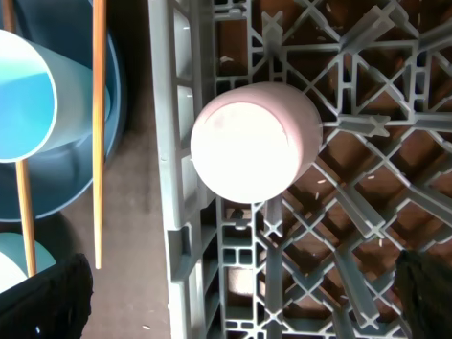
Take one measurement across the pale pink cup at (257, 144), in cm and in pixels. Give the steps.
Real size ≈ 5.4 cm
Opposite edges: (239, 88), (275, 196)
Size in the image = √((275 − 239)² + (196 − 88)²) = 114 px
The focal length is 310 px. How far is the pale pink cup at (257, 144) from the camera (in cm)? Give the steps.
Distance = focal length × real size ÷ size in the image = 310 × 5.4 ÷ 114 = 14.7 cm
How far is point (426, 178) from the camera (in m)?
0.226
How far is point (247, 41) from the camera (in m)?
0.225
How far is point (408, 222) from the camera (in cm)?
24.7
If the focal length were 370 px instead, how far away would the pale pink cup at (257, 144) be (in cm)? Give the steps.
Distance = focal length × real size ÷ size in the image = 370 × 5.4 ÷ 114 = 17.5 cm
